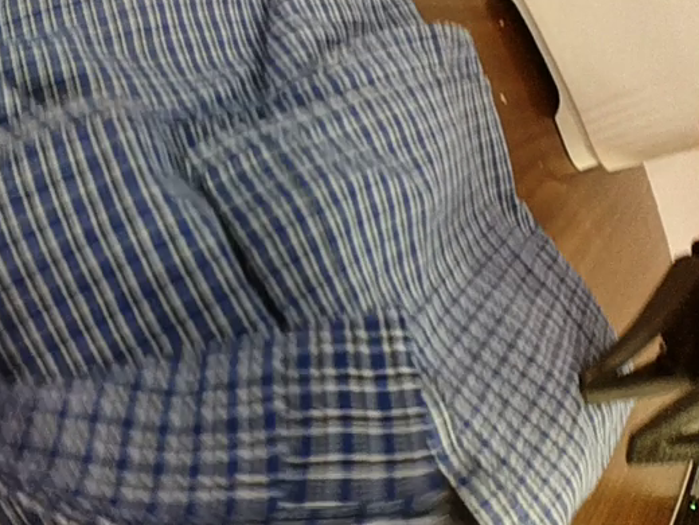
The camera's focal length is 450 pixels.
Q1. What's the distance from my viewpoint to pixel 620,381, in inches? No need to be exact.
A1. Roughly 6 in

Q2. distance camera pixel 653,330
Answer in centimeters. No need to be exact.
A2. Roughly 15 cm

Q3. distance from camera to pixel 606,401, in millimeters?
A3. Roughly 165 mm

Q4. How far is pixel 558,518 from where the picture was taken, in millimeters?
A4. Roughly 137 mm

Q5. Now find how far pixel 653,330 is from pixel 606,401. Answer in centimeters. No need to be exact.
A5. Roughly 4 cm

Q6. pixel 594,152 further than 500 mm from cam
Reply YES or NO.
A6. NO

